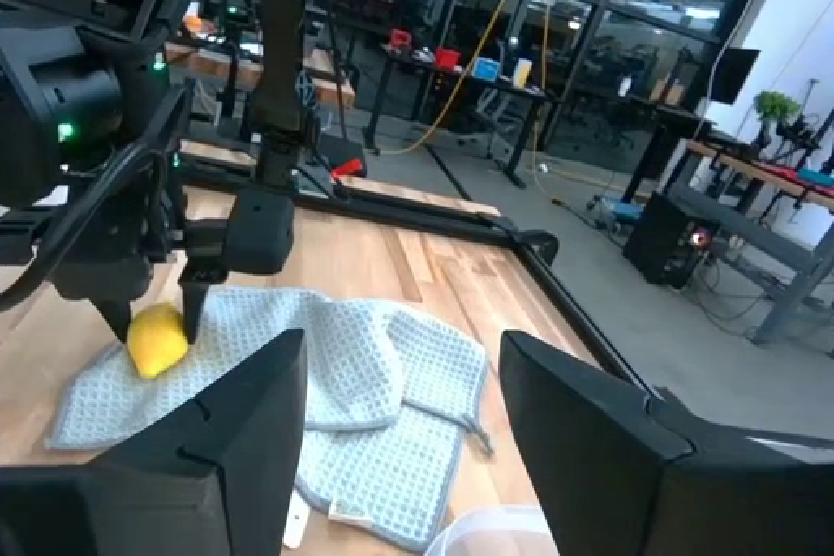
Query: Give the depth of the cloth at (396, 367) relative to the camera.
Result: 42.9cm
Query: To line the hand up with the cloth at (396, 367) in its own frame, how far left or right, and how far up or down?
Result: 1.3cm to the right, then 17.4cm down
